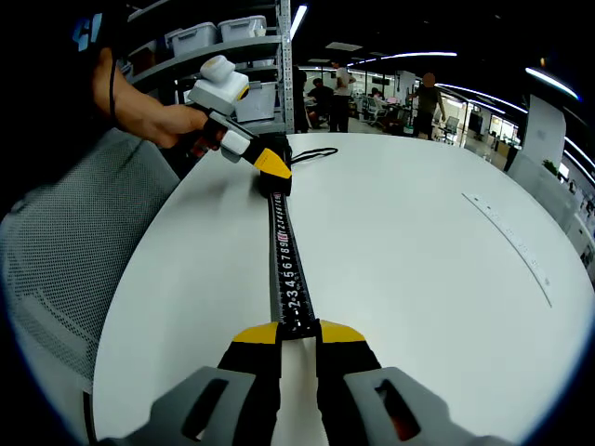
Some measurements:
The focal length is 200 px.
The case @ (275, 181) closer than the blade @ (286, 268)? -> No.
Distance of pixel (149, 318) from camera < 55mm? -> No.
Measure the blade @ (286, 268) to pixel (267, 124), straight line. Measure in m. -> Somewhere around 1.066m.
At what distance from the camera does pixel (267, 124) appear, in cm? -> It's about 99.5cm away.
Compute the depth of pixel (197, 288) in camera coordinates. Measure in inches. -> Somewhere near 6.4in.
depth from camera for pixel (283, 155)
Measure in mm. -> It's 252mm away.
